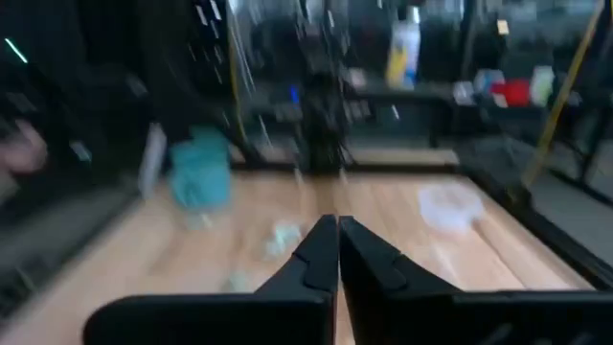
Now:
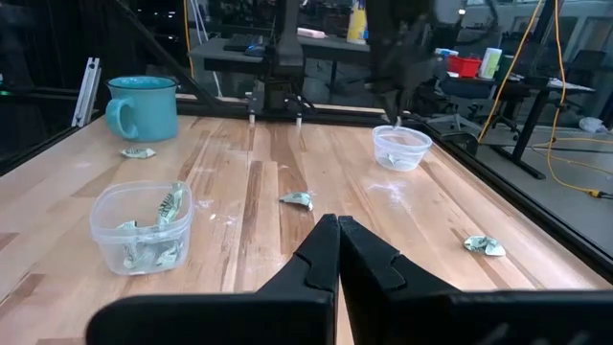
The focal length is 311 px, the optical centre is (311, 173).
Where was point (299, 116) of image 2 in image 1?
[341, 167]
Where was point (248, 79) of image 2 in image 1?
[294, 130]
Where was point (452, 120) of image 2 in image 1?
[504, 147]
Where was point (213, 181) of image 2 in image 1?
[264, 250]
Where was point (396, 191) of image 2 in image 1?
[444, 255]
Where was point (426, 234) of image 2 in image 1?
hidden
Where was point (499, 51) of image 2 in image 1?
[549, 67]
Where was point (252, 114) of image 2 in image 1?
[297, 172]
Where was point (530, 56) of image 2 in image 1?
[586, 70]
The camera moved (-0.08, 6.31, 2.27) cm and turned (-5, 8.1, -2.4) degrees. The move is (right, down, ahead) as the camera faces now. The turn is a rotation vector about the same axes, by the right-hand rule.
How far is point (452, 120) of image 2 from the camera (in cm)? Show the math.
Match in image 1: (504, 147)
Lens distortion: small
With the camera's turn undone = (504, 147) rotated by (5, -8.1, 2.4) degrees = (451, 129)
Parallax in y = 129 - 120 = 9 px, too small to triangulate
Estimated depth ≈ 346.6 cm
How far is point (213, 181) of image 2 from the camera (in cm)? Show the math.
Match in image 1: (264, 250)
Lens distortion: small
With the camera's turn undone = (264, 250) rotated by (5, -8.1, 2.4) degrees = (216, 221)
Parallax in y = 221 - 181 = 40 px
Pixels from centre = 221 - 173 = 48 px
Depth = (focal length · move down - pixels from centre · move ahead) / parallax = (311 · 6.31 - 48 · 2.27) / 40 = (1962.41 - 108.96) / 40 = 1853.45 / 40 = 46.3 cm
